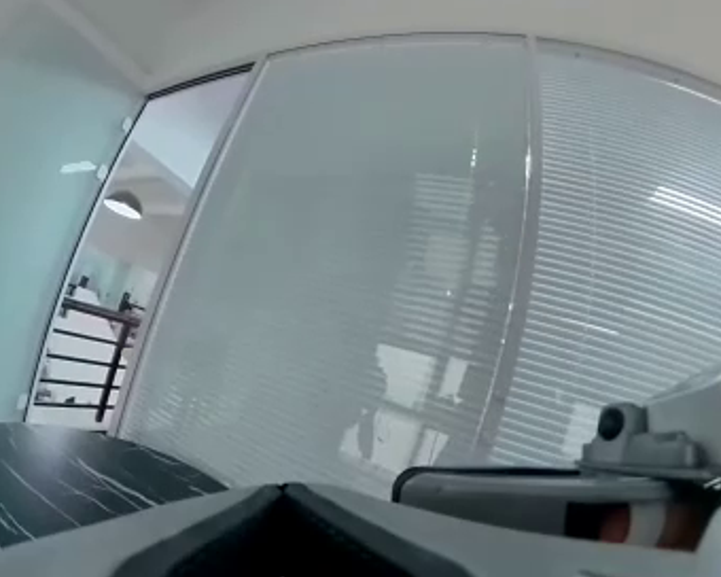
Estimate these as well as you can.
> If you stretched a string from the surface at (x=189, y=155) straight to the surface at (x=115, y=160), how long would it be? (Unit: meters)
Around 0.576 m.
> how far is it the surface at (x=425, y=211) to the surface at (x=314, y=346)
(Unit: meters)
Around 0.488 m.
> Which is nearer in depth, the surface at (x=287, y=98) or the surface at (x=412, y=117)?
The surface at (x=412, y=117).
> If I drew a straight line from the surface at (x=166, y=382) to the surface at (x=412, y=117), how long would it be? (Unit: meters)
Around 1.216 m.
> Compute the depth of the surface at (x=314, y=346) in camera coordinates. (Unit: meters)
Around 0.852 m.
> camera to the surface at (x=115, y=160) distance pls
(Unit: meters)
Around 1.549 m.
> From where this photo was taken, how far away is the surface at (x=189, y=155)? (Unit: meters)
Around 2.044 m.
